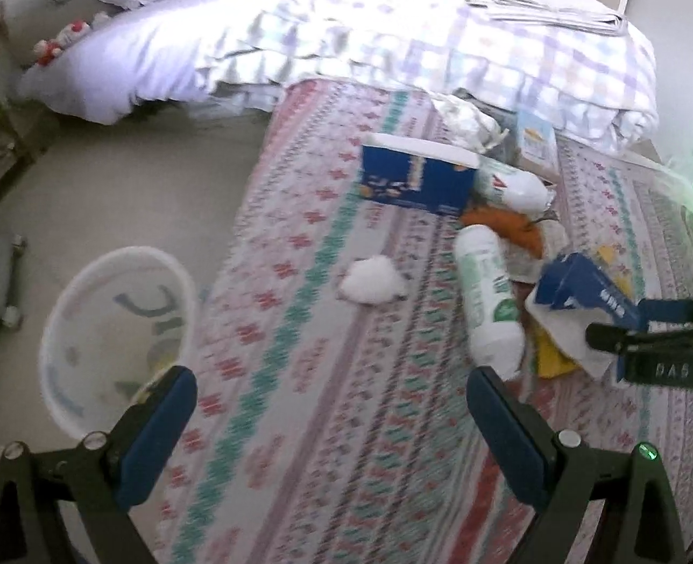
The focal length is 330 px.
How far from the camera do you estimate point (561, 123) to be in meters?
0.306

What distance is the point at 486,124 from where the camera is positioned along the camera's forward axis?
0.258 meters

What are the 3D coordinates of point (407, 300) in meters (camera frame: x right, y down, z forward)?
(0.043, 0.013, 0.234)

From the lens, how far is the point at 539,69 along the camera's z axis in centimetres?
27.2

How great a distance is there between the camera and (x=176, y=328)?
37.0cm

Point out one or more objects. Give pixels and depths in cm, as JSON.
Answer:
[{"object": "bin", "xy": [116, 333], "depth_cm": 31.2}]

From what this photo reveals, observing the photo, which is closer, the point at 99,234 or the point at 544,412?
the point at 544,412

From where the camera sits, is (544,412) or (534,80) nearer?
(544,412)

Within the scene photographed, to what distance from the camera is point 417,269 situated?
9.74 inches

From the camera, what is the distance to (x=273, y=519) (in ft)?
0.513

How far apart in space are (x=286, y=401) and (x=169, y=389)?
0.120 m

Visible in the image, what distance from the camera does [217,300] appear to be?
0.232 meters

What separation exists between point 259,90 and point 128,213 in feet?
1.621

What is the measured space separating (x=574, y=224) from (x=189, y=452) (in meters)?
0.385

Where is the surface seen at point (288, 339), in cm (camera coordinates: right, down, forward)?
(-3.9, 3.9, 21.8)

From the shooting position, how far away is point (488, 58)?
287mm

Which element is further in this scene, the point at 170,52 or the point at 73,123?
the point at 73,123

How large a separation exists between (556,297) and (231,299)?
0.235 m
